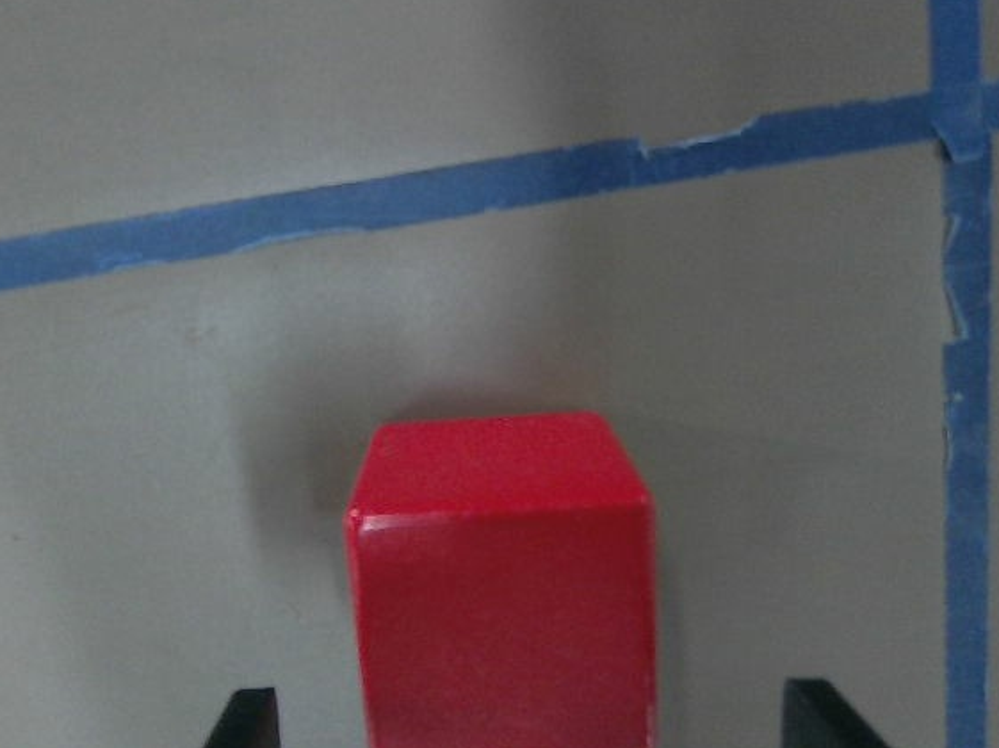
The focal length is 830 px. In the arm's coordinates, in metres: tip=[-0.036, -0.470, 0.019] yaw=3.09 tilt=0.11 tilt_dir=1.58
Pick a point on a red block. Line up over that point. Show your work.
Red block: at (501, 531)
Going straight down, the gripper lands at: (524, 701)
Gap right in the image ≈ -0.005 m
Gap up in the image ≈ 0.043 m
Image right, in the arm's axes = (cos(yaw), sin(yaw)) = (cos(3.09), sin(3.09)) = (-0.999, 0.052)
Image up, in the arm's axes = (-sin(yaw), cos(yaw)) = (-0.052, -0.999)
Move = gap right × image right + gap up × image up = -0.005 × (-0.999, 0.052) + 0.043 × (-0.052, -0.999) = (0.003, -0.043) m
New position = tip + move = (-0.036, -0.470) + (0.003, -0.043) = (-0.033, -0.513) m
Length of the move = √(0.003² + (-0.043)²) = 0.043 m
Lined up before moving (within 0.02 m)? 0.043 ≥ 0.02, so no
